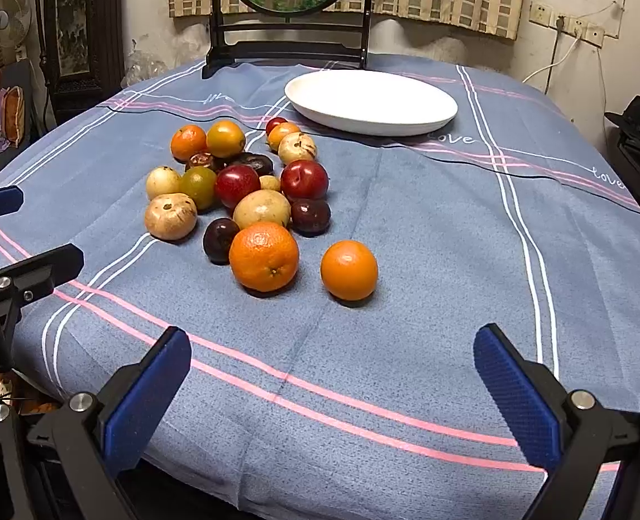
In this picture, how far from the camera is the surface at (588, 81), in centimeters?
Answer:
The depth is 92.1 cm.
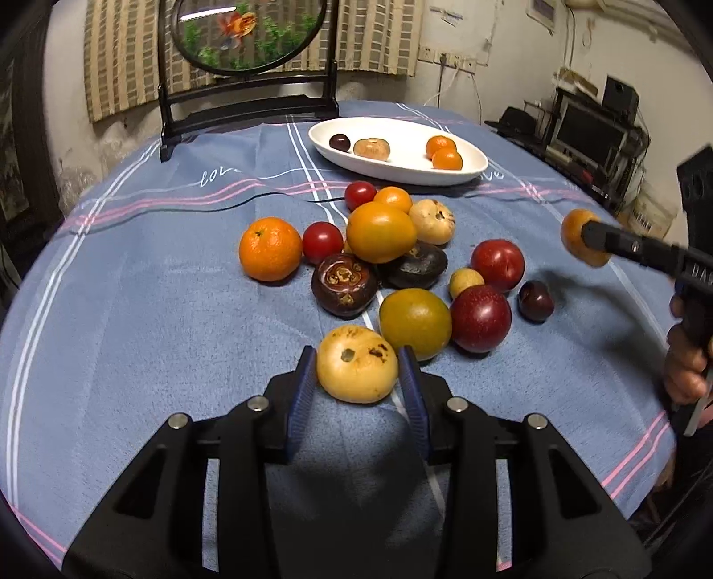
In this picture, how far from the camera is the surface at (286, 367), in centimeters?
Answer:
The depth is 13.6 cm.
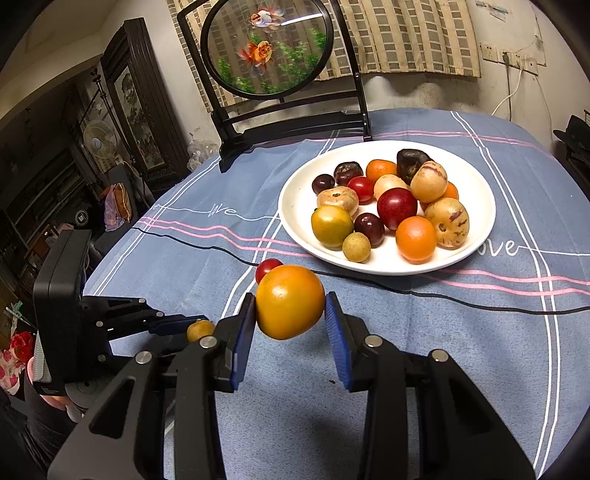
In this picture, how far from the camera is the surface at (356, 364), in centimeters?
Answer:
The depth is 7.0 cm.
